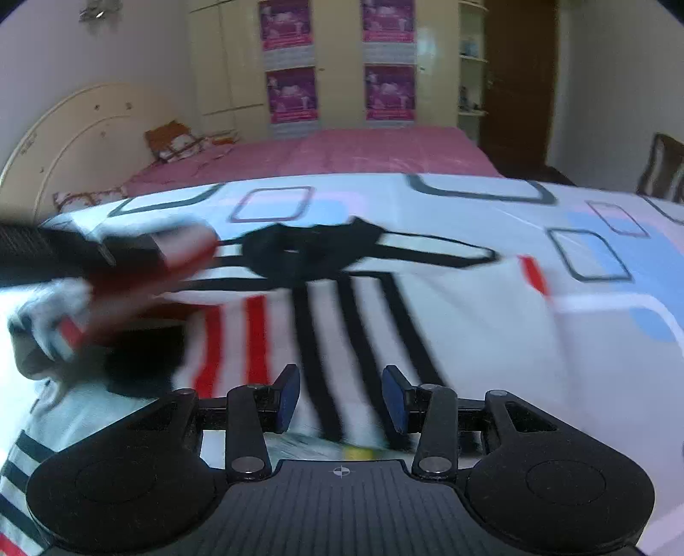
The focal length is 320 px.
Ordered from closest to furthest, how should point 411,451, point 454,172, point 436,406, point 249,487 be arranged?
point 249,487 → point 436,406 → point 411,451 → point 454,172

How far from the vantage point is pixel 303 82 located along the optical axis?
6.589ft

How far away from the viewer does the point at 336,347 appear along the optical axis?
0.726ft

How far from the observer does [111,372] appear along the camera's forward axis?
210 millimetres

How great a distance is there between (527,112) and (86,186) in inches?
137.54

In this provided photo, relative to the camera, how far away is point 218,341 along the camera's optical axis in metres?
0.228

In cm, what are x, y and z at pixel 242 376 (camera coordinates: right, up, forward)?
(-6.8, -5.5, 20.5)

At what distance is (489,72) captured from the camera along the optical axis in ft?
7.032

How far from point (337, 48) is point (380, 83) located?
422mm

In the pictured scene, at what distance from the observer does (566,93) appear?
6.795ft

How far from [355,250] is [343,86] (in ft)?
7.473

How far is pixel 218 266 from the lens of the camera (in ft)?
1.049

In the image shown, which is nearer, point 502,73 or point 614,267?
point 614,267

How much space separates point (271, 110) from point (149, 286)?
2469 mm

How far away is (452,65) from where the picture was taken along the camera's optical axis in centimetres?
185.4

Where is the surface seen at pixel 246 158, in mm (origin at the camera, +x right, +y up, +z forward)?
(-534, 764, 1613)

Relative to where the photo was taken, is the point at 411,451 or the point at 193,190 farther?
the point at 193,190

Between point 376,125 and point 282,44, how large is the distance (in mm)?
982

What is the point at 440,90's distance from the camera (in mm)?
2001

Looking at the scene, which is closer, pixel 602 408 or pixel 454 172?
pixel 602 408

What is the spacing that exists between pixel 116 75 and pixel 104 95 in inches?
6.96

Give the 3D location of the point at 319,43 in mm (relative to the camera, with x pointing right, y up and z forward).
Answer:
(-163, 1835, 1797)

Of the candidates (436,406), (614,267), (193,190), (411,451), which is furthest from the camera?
(193,190)
